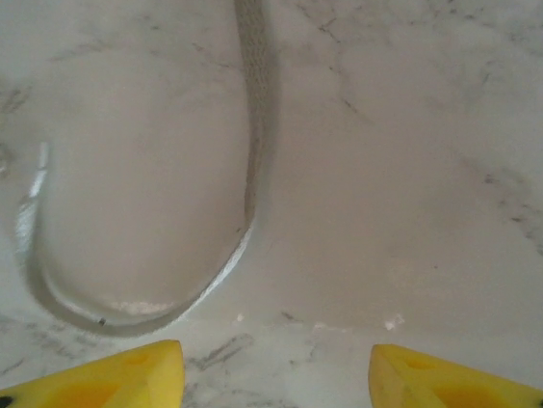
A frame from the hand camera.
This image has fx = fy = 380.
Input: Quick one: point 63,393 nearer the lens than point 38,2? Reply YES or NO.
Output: YES
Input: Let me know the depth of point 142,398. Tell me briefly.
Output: Somewhere near 6.8 cm.
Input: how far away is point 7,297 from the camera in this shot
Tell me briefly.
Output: Estimated at 12.4 cm.
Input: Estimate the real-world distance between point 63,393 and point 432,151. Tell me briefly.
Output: My estimate is 11.0 cm.
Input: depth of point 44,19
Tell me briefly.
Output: 11.1 cm from the camera.
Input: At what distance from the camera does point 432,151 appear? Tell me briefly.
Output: 11.3 cm or so.
